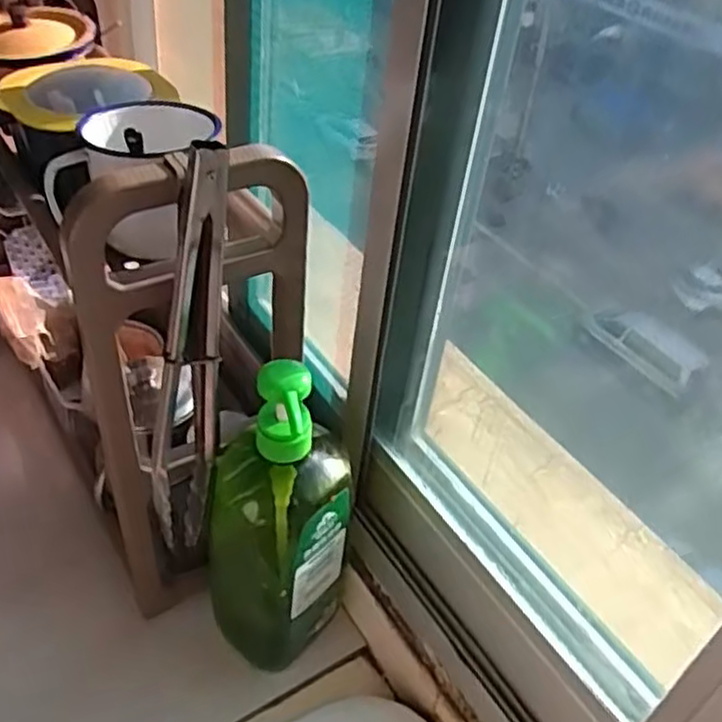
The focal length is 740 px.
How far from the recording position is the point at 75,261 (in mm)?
410

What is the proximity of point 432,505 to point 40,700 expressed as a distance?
1.130 ft

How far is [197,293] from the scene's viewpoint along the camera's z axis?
0.422m

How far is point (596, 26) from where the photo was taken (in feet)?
1.282

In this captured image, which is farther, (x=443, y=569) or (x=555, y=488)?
(x=555, y=488)

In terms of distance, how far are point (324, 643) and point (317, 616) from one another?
4.4cm

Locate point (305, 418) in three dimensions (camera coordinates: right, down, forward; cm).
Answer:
(-3.5, 3.6, 46.9)

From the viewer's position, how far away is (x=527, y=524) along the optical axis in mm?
678

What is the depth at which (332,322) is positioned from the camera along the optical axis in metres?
0.900

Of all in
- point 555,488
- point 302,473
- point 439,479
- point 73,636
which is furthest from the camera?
point 555,488

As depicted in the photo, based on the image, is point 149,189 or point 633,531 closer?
point 149,189

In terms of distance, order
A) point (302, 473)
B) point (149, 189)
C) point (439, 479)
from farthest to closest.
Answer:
point (439, 479) → point (302, 473) → point (149, 189)

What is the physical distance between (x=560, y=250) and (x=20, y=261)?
638 millimetres

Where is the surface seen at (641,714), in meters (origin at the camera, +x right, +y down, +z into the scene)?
(0.155, 0.195, 0.414)

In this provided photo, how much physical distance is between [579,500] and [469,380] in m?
0.174

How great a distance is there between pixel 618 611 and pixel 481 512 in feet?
0.600

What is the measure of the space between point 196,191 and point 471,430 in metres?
0.441

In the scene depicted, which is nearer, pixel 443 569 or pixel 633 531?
pixel 443 569

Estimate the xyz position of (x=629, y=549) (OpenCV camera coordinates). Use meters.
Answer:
(0.238, 0.167, 0.662)

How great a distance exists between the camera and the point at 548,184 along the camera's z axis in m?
0.472

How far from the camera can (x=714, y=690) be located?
1.145ft

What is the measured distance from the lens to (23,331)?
2.375 ft

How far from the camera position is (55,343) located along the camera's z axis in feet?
2.482
